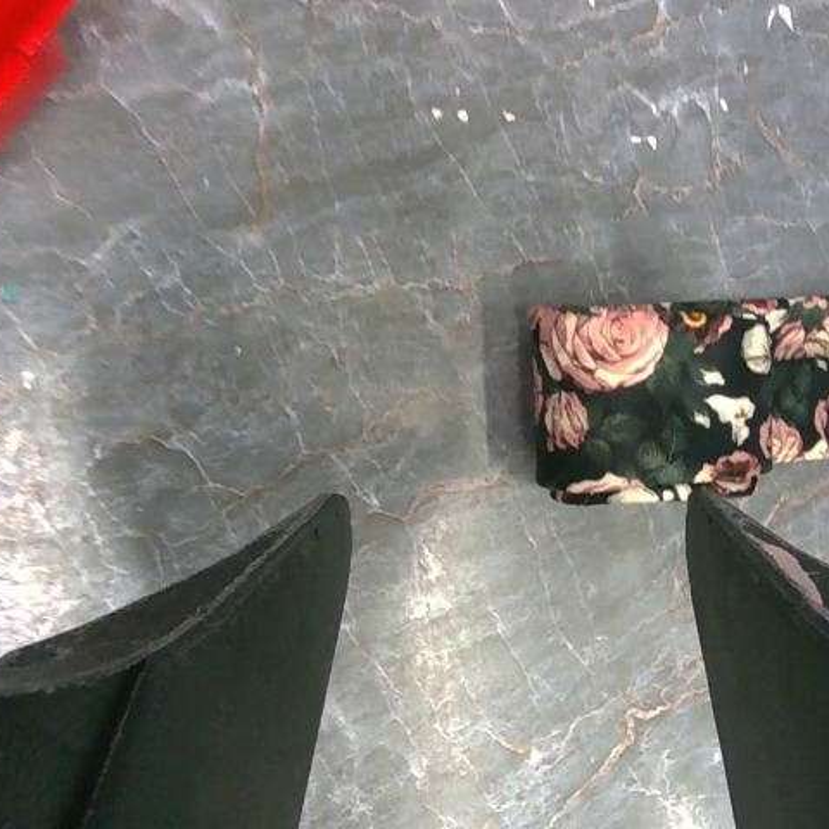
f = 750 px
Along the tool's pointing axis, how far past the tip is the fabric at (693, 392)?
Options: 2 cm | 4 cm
4 cm
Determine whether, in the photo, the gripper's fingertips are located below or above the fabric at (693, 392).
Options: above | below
below
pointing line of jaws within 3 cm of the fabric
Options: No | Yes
No
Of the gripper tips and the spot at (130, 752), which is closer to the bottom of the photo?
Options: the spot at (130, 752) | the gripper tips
the spot at (130, 752)
